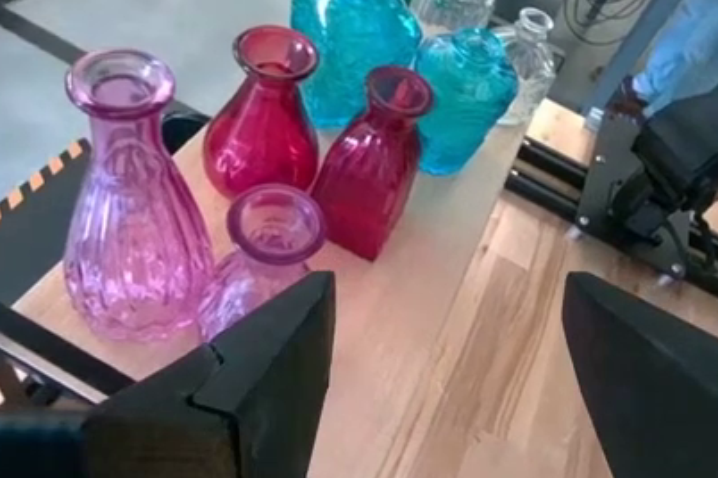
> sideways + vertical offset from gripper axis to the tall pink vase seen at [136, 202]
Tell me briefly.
Shift 11.9 centimetres left and 2.6 centimetres down.
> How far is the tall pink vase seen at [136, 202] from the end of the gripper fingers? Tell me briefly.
Distance is 17.1 centimetres.
